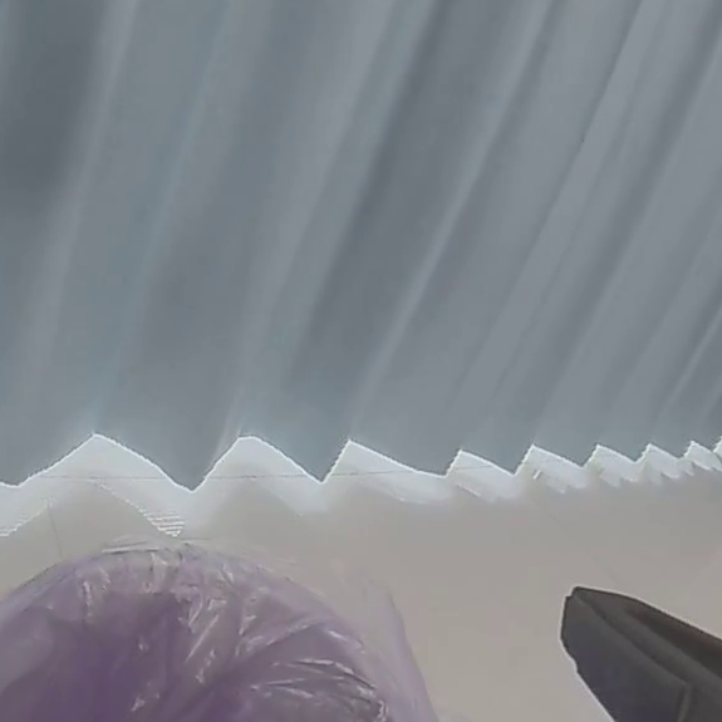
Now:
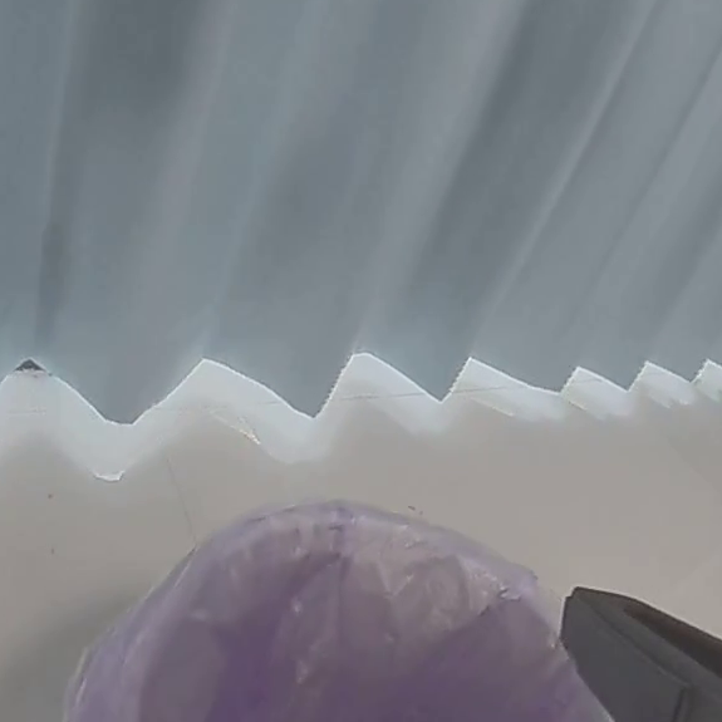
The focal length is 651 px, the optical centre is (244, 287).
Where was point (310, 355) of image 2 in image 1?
[191, 434]
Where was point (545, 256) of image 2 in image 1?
[419, 347]
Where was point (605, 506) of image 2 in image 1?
[481, 581]
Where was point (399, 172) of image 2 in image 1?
[260, 267]
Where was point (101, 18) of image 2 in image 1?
[1, 128]
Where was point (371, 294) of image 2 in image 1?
[241, 378]
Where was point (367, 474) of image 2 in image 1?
[242, 544]
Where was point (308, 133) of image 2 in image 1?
[183, 232]
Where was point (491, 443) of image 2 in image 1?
[370, 522]
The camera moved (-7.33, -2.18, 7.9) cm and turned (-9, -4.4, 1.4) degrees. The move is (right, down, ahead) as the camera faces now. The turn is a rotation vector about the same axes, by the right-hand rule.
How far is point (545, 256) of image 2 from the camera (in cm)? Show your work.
Match in image 1: (419, 347)
Lens distortion: too large to triangulate
Estimated depth ≈ 78.4 cm
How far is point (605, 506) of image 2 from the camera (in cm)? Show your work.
Match in image 1: (481, 581)
Lens distortion: too large to triangulate
Estimated depth ≈ 73.5 cm
